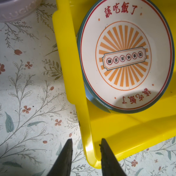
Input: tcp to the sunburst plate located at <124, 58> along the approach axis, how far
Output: 13.7 cm
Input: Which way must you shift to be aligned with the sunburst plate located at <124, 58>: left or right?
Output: Right
